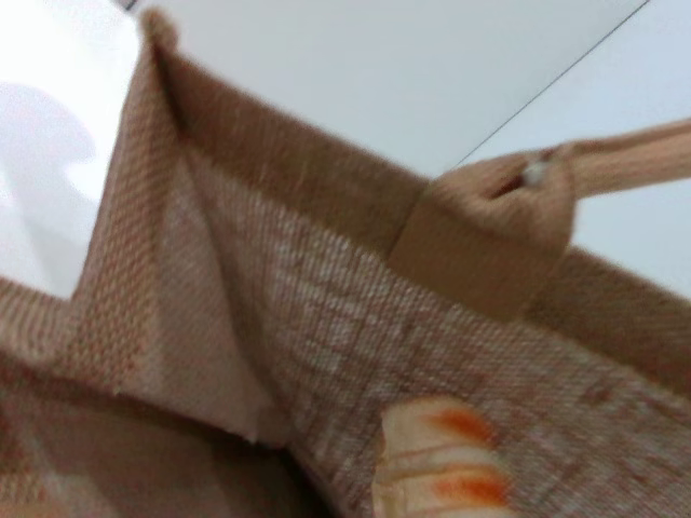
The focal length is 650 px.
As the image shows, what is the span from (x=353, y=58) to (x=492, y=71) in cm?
12.2

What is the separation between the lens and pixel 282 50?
550 mm

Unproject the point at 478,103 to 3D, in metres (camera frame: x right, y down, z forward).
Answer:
(0.111, -0.139, 0.579)

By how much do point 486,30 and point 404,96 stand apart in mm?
86

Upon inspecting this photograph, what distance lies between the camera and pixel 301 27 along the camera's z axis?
0.55 m

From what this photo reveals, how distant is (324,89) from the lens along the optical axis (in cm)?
56.4

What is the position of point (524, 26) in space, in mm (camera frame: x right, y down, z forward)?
(145, -199, 559)

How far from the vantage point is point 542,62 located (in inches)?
22.47

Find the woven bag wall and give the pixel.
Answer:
(324, 324)

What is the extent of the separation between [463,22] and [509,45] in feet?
0.15

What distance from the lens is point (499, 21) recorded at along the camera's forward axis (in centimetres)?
55.5

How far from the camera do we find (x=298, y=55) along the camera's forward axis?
1.813ft

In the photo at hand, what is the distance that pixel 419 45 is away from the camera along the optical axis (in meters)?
0.56

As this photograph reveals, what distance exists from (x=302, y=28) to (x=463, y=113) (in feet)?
0.52

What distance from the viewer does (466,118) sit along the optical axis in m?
0.58
